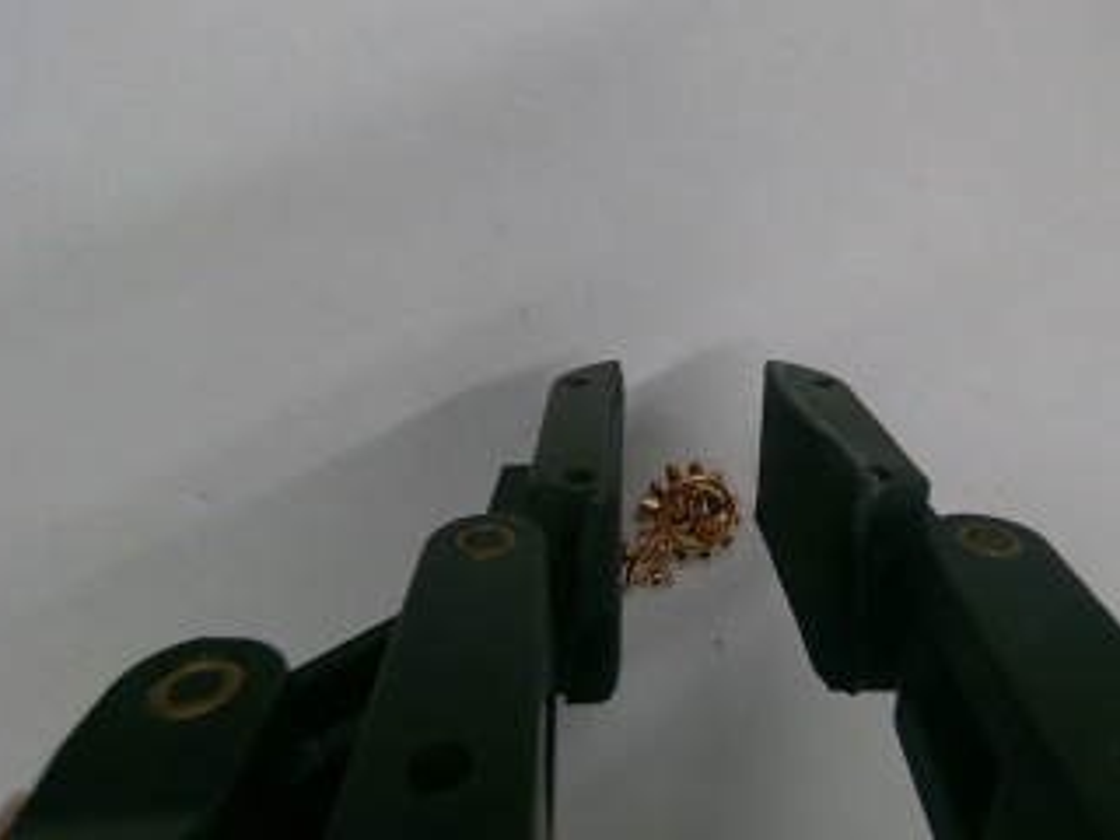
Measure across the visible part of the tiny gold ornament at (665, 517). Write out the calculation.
Physical size ≈ 1.2 cm
Edges: (648, 491), (692, 559)
Size in pixels = √((692 − 648)² + (559 − 491)²) = 81 px
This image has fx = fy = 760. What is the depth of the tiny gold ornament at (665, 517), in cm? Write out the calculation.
Depth = focal length × physical size / size in pixels = 760 × 1.2 / 81 = 11.3 cm
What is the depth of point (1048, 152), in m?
0.137
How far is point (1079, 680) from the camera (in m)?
0.050
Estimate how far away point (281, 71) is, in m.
0.113
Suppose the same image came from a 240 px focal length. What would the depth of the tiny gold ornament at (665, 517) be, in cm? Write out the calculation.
Depth = focal length × physical size / size in pixels = 240 × 1.2 / 81 = 3.6 cm
